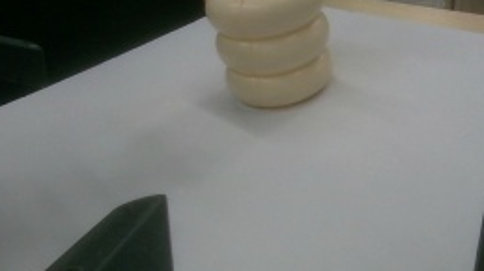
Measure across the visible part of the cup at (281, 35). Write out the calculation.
Real size ~ 9.5 cm
Edge pixels: (218, 42), (328, 31)
Size in the image = sqrt((328 - 218)**2 + (42 - 31)**2) = 111 px
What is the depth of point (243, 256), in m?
0.25
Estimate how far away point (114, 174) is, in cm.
33.4
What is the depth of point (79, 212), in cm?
30.6
